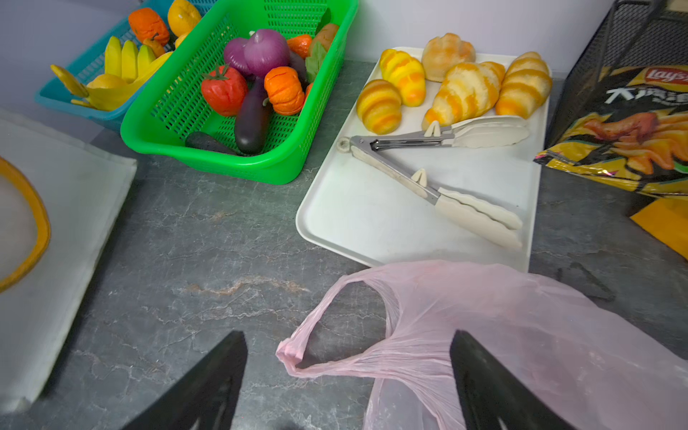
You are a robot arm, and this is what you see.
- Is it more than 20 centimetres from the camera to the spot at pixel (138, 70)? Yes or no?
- yes
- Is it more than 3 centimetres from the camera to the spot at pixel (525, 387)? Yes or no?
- yes
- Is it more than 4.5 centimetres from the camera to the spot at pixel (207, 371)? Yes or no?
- yes
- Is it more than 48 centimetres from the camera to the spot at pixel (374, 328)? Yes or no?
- no
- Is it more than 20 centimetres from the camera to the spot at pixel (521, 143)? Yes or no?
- yes
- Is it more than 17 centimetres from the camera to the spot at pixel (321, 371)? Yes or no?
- yes
